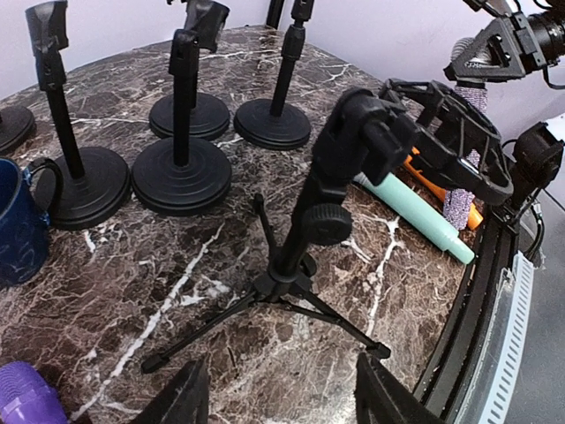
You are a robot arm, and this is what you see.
Where would you grab the dark blue mug at [24, 223], its left or right side, to pull it out toward the nearest side edge of the image?
Answer:
Left.
Left or right: which direction should I push the dark blue mug at [24, 223] to widen its gap from the photo's centre line?
Answer:
Left.
